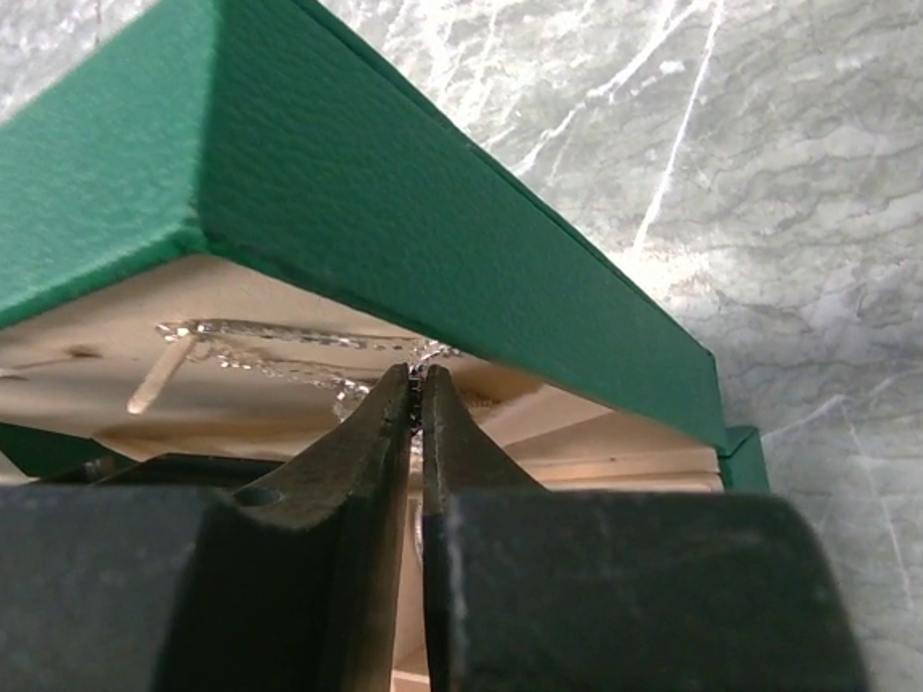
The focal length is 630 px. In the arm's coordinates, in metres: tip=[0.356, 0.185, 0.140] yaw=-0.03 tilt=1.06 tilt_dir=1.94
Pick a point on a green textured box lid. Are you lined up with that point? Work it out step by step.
Green textured box lid: at (237, 129)
Spot straight below the gripper: (611, 366)
Gap right in the picture ~ 0.041 m (measured in the arm's xy plane; from this camera angle, the point appears left of the landing spot)
Gap up in the picture ~ 0.029 m
Picture right, in the arm's axes = (cos(yaw), sin(yaw)) = (cos(-0.03), sin(-0.03)) = (1.000, -0.030)
Picture up, in the arm's axes = (-sin(yaw), cos(yaw)) = (0.030, 1.000)
Move = gap right * picture right + gap up * picture up = 0.041 * (1.000, -0.030) + 0.029 * (0.030, 1.000) = (0.042, 0.028) m
Goal = tip + move = (0.356, 0.185) + (0.042, 0.028) = (0.398, 0.213) m
Length of the move = sqrt(0.042**2 + 0.028**2) = 0.050 m
Lined up (within 0.02 m)? 0.050 >= 0.02, so no
